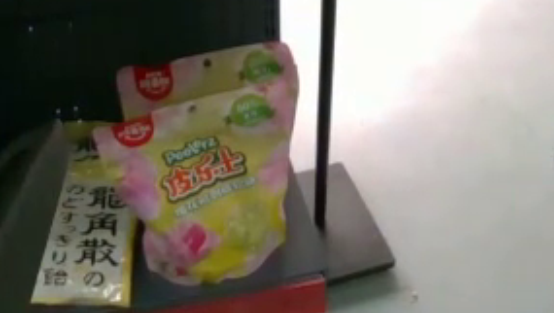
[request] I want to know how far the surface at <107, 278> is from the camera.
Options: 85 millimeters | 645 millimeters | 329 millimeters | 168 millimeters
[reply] 645 millimeters
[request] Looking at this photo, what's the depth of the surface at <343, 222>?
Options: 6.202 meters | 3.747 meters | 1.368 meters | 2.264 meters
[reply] 1.368 meters
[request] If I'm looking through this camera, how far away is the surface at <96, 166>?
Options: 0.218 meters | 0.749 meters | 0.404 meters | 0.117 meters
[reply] 0.749 meters
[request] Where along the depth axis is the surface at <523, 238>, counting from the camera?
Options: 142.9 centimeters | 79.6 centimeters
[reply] 142.9 centimeters
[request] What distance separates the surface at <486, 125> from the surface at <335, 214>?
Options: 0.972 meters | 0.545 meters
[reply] 0.545 meters
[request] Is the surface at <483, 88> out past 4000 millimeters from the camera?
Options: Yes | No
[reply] No
